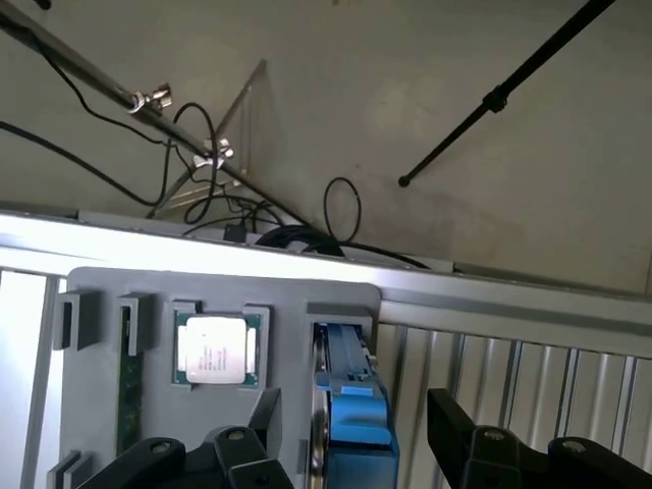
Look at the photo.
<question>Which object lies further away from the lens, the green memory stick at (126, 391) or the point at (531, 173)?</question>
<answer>the point at (531, 173)</answer>
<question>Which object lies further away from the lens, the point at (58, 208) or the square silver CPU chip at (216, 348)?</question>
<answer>the point at (58, 208)</answer>
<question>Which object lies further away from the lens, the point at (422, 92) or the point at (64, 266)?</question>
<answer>the point at (422, 92)</answer>
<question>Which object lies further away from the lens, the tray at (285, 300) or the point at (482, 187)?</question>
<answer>the point at (482, 187)</answer>
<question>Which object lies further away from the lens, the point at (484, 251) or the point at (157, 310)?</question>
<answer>the point at (484, 251)</answer>
